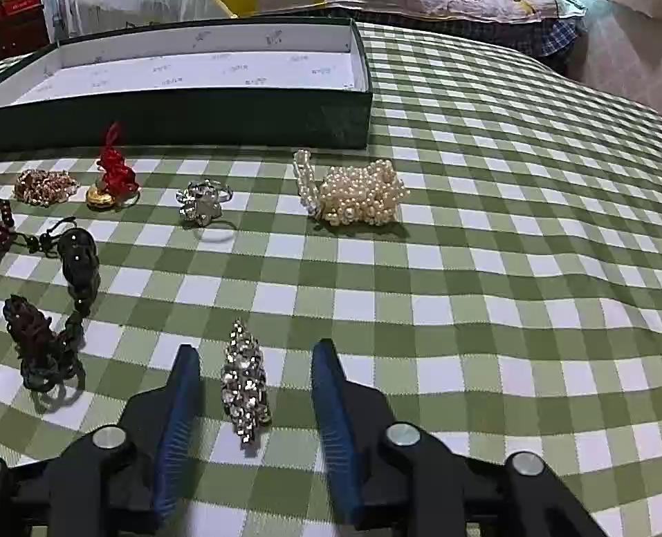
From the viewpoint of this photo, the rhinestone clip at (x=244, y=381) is 12.2cm away.
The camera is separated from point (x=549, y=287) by 16.4cm.
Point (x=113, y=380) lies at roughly 12.1cm from the camera.
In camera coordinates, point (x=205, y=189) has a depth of 18.5cm.
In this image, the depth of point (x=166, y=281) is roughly 15.4cm.
